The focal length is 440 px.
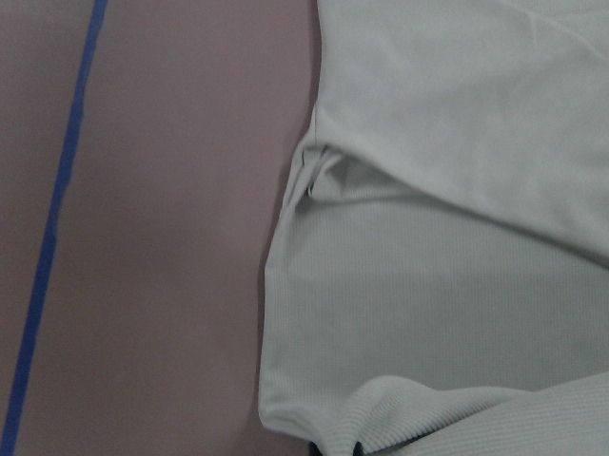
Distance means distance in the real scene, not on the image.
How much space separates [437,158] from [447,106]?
1.61 inches

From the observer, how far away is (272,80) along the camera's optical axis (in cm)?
33.1

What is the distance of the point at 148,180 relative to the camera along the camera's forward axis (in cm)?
31.9

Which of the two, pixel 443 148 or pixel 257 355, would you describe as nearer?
pixel 257 355

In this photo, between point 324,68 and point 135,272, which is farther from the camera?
point 324,68

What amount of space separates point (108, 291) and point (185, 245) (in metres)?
0.061

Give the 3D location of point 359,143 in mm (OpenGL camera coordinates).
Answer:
(40, 65, -329)

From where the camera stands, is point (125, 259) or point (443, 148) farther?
point (443, 148)

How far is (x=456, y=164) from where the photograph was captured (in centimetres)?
33.2

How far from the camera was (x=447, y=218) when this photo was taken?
12.92 inches

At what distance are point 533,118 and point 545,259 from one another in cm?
10.9

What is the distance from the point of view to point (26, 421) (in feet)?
0.973

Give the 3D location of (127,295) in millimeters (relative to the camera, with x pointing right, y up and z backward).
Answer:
(-124, -46, -310)

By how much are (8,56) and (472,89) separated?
1.132 feet

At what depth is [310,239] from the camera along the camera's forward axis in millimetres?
321

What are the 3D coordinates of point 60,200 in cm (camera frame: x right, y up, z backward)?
(-17.3, 2.1, -31.2)

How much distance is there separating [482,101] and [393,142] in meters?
0.078

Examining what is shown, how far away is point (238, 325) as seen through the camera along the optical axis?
313 mm

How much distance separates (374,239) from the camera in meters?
0.323

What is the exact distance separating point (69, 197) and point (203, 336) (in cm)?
13.7

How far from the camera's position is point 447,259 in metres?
0.325
